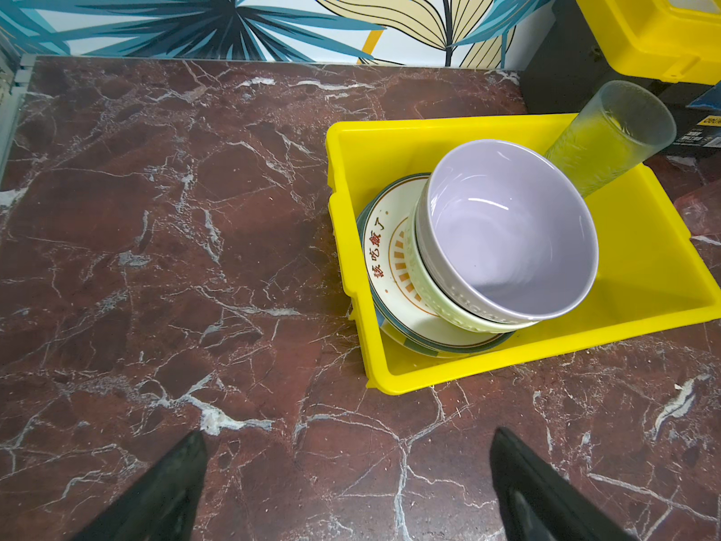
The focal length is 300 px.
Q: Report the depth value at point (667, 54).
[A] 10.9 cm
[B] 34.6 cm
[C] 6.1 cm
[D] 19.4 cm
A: B
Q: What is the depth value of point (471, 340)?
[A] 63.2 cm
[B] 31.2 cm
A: B
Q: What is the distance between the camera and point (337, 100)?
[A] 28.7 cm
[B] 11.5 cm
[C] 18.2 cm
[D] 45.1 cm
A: D
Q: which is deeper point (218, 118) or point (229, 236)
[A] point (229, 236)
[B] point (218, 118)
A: B
